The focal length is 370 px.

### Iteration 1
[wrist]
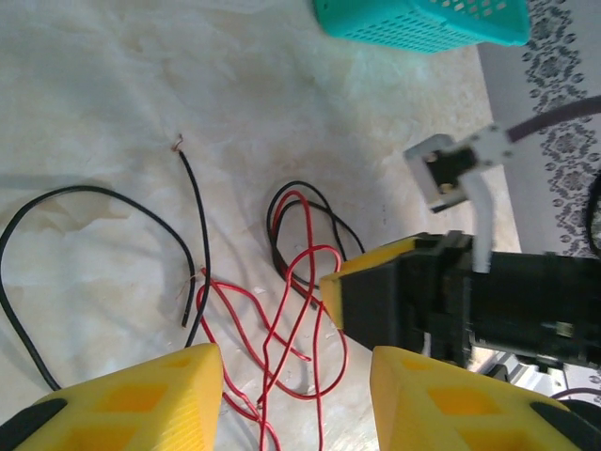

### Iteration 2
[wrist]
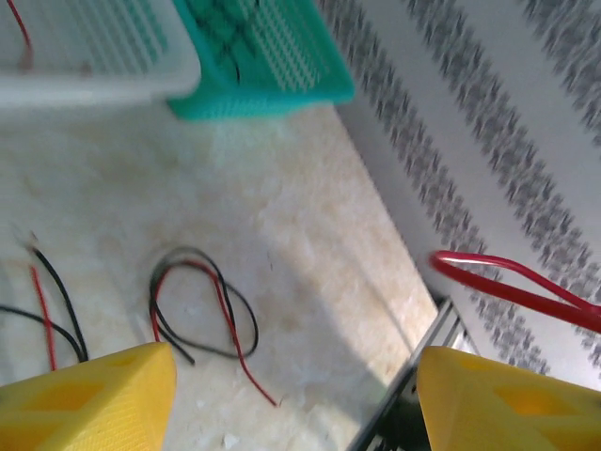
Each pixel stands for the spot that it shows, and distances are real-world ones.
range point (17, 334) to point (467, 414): 28 centimeters
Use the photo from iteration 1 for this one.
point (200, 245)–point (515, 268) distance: 19 centimeters
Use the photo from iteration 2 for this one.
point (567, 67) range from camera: 53 centimeters
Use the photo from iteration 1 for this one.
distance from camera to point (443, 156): 20 centimeters
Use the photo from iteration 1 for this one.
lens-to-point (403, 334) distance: 21 centimeters
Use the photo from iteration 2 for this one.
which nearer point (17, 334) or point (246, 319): point (17, 334)
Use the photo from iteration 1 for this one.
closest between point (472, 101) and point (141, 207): point (141, 207)
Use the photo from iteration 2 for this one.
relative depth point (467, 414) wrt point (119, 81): -17 centimeters
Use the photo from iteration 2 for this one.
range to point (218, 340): 34 centimeters
